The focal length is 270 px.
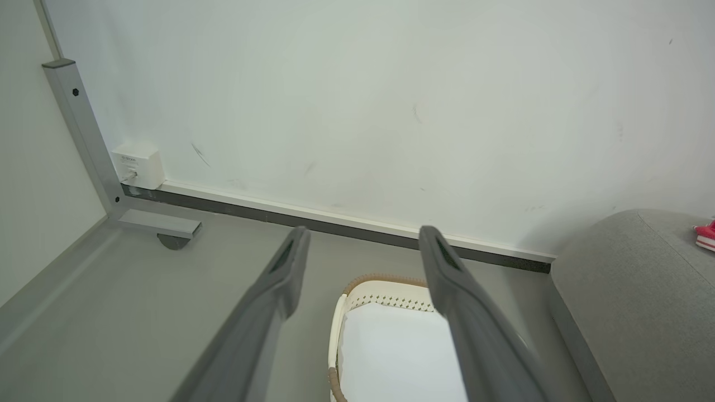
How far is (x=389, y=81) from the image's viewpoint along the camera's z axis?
52.8 cm

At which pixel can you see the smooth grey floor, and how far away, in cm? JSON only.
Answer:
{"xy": [139, 301], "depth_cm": 52.6}

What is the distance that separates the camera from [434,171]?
2.096 feet

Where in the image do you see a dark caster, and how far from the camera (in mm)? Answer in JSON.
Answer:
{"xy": [173, 242], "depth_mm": 620}

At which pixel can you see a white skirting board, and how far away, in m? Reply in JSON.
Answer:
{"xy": [335, 218], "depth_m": 0.731}

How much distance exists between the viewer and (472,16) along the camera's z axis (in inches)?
17.92

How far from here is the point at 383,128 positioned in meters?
0.59

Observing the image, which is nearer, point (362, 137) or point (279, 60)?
point (279, 60)

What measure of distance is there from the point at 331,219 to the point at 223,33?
46.0 centimetres

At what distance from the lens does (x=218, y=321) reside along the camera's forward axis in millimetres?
524

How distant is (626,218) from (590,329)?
0.765 feet

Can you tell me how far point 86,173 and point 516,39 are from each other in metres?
0.83

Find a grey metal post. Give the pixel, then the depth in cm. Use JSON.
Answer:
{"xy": [78, 123], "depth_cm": 44.6}

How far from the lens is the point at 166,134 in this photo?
62.8 cm

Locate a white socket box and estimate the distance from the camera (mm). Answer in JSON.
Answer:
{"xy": [138, 164], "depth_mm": 627}

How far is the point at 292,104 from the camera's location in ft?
1.86

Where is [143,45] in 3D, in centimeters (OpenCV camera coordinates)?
(-42.1, -33.0, 51.3)

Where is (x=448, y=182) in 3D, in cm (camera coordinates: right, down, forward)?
(21.6, -7.4, 65.5)

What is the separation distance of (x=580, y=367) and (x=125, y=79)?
112.3cm

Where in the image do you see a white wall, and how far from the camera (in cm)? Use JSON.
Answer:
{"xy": [391, 100], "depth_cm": 54.9}

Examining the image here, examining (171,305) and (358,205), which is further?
(358,205)

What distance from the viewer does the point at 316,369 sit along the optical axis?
49.0cm

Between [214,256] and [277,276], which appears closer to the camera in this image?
[277,276]
